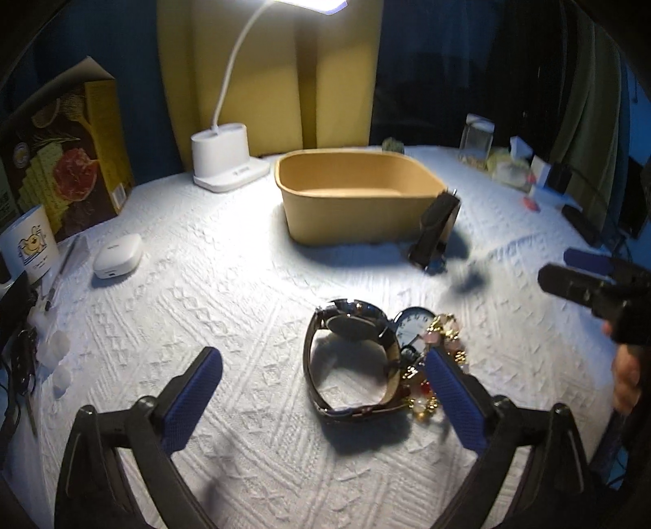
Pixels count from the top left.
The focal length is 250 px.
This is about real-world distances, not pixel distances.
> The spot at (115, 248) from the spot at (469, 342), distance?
32.9 centimeters
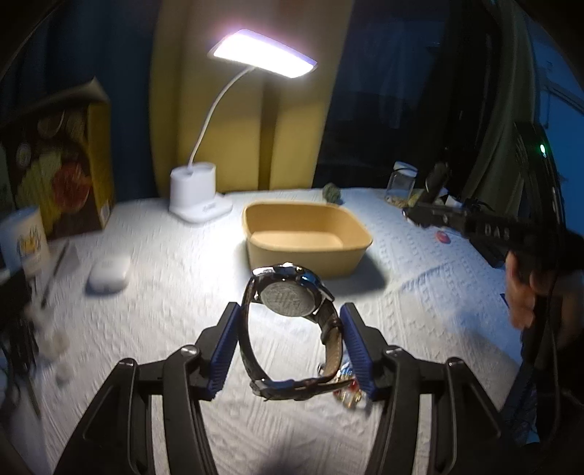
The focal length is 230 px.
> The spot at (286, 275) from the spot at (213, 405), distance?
13.2 centimeters
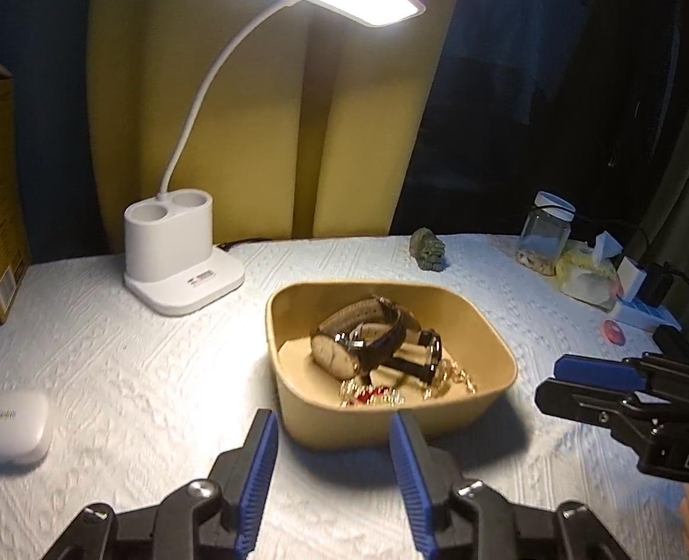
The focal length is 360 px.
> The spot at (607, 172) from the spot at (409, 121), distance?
89.3 centimeters
